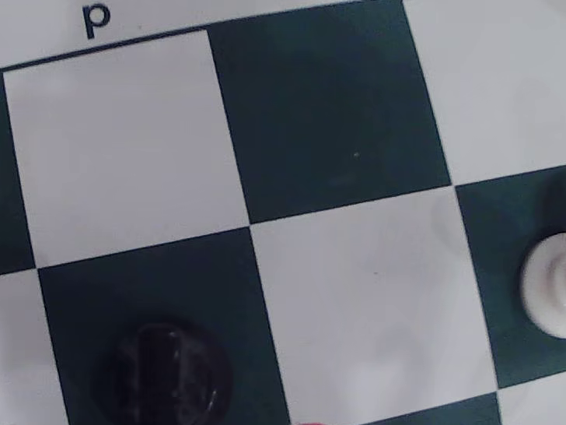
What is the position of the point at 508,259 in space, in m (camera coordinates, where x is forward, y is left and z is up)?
(0.169, -0.041, -0.008)

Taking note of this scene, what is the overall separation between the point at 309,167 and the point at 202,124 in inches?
0.79

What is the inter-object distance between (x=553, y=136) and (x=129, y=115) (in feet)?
0.257

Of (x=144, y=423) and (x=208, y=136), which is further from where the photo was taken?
(x=208, y=136)

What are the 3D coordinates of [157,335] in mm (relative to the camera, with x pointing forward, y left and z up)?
(136, 18, -17)

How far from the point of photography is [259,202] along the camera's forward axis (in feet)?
0.547

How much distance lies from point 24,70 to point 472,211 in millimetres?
84

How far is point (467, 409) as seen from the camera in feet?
0.540

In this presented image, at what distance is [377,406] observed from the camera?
0.163m

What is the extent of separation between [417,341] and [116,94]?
0.225 ft

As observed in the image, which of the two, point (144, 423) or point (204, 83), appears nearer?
point (144, 423)

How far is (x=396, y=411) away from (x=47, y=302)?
63 mm

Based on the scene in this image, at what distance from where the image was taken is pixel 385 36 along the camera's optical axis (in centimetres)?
17.3

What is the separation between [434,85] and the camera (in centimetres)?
17.3

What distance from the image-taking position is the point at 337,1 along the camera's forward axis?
17.4cm

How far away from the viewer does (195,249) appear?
16.5 cm

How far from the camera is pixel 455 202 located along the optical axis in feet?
0.557

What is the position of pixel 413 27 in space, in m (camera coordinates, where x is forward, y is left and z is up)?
(0.174, -0.025, 0.034)

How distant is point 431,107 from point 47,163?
0.069 meters

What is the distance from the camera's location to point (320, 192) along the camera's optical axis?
0.168 metres

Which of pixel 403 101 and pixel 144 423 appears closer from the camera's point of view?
pixel 144 423
